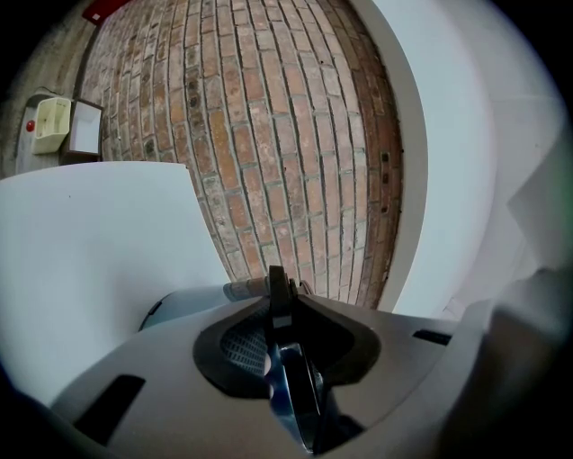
Input: How far does the camera sit from the point at <288, 111>?
[a] 61.2 cm
[b] 31.1 cm
[c] 120.6 cm
Output: b
Input: What is the distance between the camera and the point at <380, 309>?
[a] 62.4 cm
[b] 33.7 cm
Output: a
Input: Which lies at a shorter distance from the camera: the point at <343, 177> or the point at <389, 220>?
[a] the point at <389, 220>
[b] the point at <343, 177>
Output: b
Input: Is it the point at <263, 209> or the point at <206, 248> that's closer to the camera?
[a] the point at <263, 209>
[b] the point at <206, 248>
Output: b
Input: Please report the distance between the lens and the point at <236, 261>.
[a] 44.4 cm
[b] 94.9 cm
Output: a
